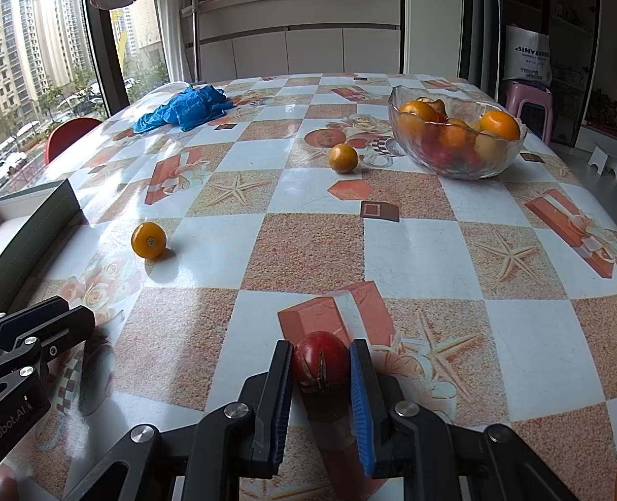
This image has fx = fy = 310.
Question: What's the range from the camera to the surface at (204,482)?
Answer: roughly 4.8 centimetres

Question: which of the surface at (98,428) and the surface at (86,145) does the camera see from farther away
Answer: the surface at (86,145)

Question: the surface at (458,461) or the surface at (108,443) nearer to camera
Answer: the surface at (458,461)

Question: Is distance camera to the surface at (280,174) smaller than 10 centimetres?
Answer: no

